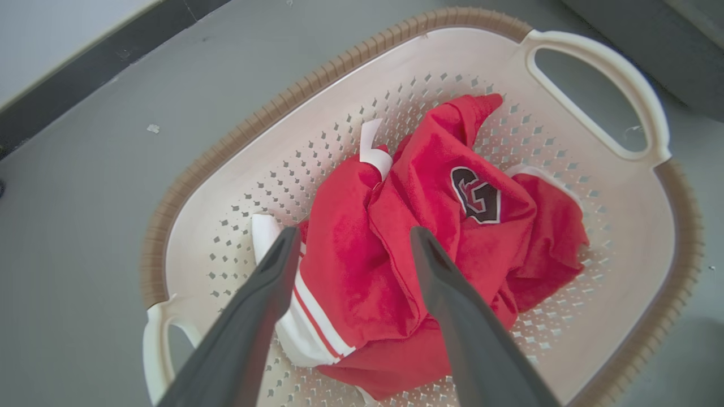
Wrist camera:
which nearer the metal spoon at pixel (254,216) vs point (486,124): not in this picture
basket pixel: (610,238)
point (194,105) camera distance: 36cm
